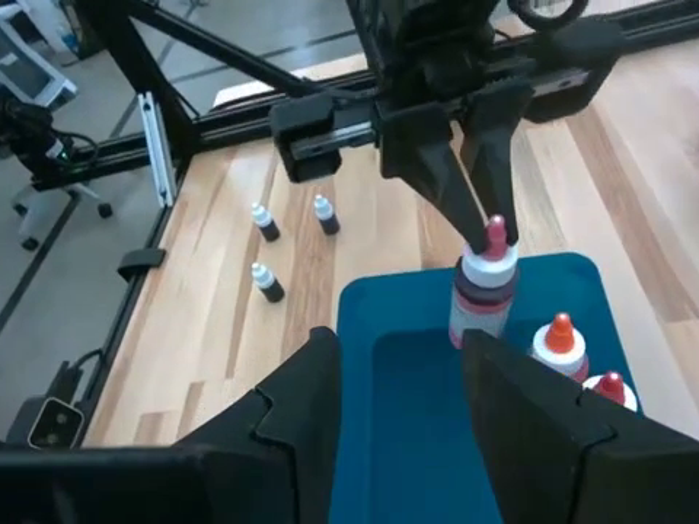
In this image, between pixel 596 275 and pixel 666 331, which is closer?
pixel 596 275

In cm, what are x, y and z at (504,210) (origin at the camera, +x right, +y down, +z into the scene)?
(7.8, -2.6, 23.7)

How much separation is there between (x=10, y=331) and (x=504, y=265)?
2.195m

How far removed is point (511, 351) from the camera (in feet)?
0.297

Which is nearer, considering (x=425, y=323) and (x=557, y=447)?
(x=557, y=447)

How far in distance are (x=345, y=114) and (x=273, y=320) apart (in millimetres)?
258

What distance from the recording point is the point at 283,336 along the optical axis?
0.443m

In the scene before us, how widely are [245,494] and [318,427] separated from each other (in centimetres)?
3.2

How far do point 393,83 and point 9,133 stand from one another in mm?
691

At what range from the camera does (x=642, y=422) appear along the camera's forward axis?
0.062 meters

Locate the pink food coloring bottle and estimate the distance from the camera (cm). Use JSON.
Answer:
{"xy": [485, 293], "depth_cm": 24.2}

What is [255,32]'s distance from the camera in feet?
10.615

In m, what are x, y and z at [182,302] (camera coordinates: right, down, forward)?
(-0.179, 0.043, 0.510)

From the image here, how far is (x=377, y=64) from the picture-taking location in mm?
251

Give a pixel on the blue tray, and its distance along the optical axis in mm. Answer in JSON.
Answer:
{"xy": [399, 393], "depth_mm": 375}

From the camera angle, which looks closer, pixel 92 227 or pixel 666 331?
pixel 666 331

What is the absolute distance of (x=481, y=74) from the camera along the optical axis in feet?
0.793

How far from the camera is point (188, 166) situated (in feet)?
2.269

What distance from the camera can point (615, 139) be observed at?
48.9 centimetres
